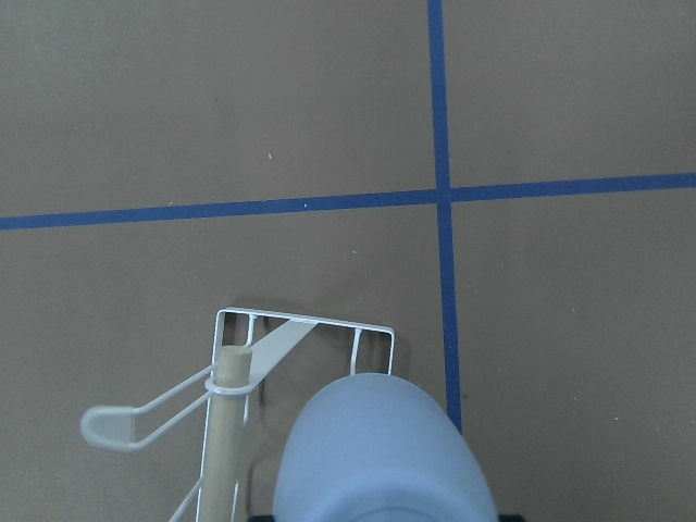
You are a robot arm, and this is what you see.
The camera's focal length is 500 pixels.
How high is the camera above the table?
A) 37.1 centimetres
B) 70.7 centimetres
A
